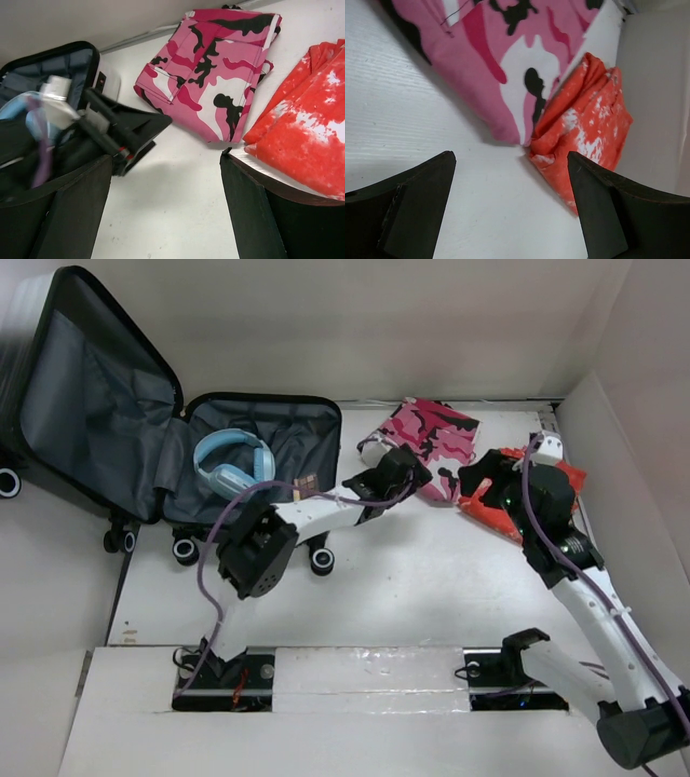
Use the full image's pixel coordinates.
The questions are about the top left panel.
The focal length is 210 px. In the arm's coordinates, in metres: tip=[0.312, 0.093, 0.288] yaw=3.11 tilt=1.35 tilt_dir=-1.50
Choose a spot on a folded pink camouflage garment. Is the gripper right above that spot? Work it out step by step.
Folded pink camouflage garment: pixel (215, 65)
Going straight down, the gripper lands at: (232, 204)
Gap right in the picture ~ 0.008 m (measured parallel to the ground, though from here the point appears left of the landing spot)
Gap up in the picture ~ 0.272 m
Picture right, in the arm's axes = (cos(yaw), sin(yaw)) = (cos(3.11), sin(3.11)) = (-1.000, 0.032)
Picture up, in the arm's axes = (-sin(yaw), cos(yaw)) = (-0.032, -1.000)
Move = gap right * picture right + gap up * picture up = 0.008 * (-1.000, 0.032) + 0.272 * (-0.032, -1.000) = (-0.017, -0.272) m
Target = tip + move = (0.312, 0.093) + (-0.017, -0.272) = (0.295, -0.179) m
Length of the move = sqrt((-0.017)**2 + (-0.272)**2) = 0.273 m
Lined up (within 0.02 m)? 0.273 >= 0.02, so no
